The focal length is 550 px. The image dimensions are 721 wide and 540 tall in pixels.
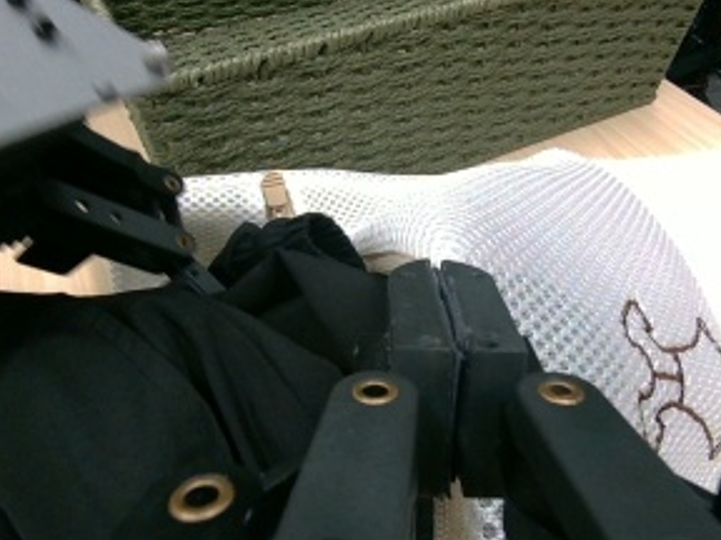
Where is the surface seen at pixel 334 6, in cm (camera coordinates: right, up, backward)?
(-2.5, 25.3, -52.2)

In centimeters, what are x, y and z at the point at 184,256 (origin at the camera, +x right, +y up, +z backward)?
(-5.6, 0.4, -17.5)

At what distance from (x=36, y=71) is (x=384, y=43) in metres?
0.196

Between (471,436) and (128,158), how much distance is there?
0.140 meters

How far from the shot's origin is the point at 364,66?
27.5cm

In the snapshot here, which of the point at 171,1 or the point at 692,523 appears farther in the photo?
the point at 171,1

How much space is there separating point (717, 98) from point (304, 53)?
1781mm

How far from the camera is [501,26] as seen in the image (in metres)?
0.298

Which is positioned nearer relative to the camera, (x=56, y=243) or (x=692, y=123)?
(x=56, y=243)

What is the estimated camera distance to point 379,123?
1.008 ft

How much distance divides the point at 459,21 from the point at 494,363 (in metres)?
0.252

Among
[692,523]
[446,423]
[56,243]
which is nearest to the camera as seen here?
[692,523]

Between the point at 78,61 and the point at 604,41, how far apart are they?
0.335 meters

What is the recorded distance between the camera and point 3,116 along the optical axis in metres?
0.099

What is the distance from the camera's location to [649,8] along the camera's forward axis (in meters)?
0.344

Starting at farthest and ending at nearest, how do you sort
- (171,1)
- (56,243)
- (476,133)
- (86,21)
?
(171,1)
(476,133)
(56,243)
(86,21)

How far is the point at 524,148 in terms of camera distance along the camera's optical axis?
383 millimetres

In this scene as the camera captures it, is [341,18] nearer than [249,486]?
No

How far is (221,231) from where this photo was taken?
210 mm

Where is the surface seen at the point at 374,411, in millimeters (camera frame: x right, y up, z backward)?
(2, -18, -68)

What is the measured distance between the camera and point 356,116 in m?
0.295

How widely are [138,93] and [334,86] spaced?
0.166 m

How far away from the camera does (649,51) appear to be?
375mm
